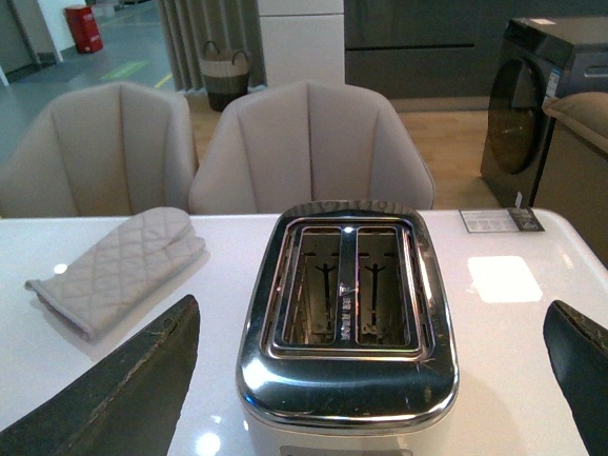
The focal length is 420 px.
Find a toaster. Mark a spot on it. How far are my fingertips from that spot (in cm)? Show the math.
Where the fingertips would meet: pixel (369, 312), depth ≈ 10.0 cm
Toaster: pixel (347, 365), depth ≈ 27.9 cm
Ahead = object depth - fingertip depth = 27.9 - 10.0 = 17.9 cm
Right of the fingertips ≈ -0.1 cm
Down from the fingertips ≈ 7.6 cm
Total distance = sqrt(ahead^2 + right^2 + down^2) = sqrt(17.9^2 + (-0.1)^2 + 7.6^2) = 19.4 cm
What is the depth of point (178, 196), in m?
0.88
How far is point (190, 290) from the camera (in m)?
0.62
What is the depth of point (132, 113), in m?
0.94
